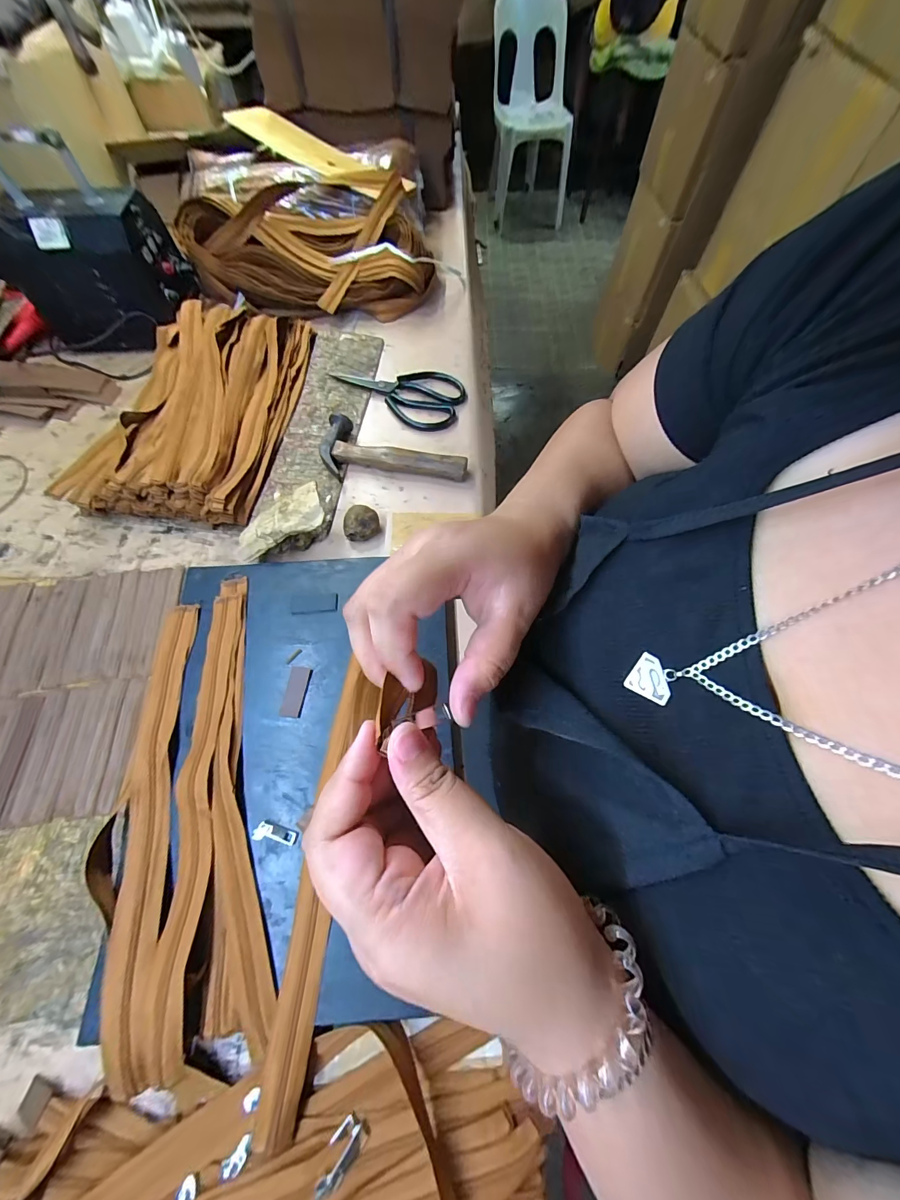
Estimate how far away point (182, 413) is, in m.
0.522
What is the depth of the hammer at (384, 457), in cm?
52.4
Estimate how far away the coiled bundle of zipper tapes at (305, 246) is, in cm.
63.8
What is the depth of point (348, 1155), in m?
0.272
